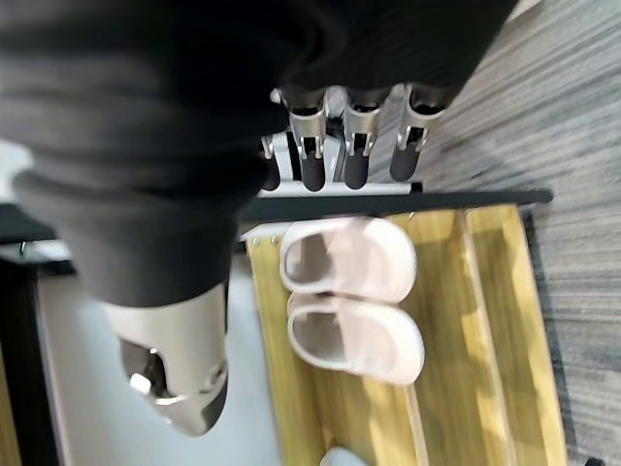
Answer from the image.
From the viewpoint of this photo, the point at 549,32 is 0.49 m away.
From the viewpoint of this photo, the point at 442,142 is 0.68 m away.
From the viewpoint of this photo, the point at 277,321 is 0.48 m away.
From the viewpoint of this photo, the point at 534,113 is 0.53 m away.
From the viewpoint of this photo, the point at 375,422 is 0.37 m away.
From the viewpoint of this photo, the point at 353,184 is 0.19 m away.
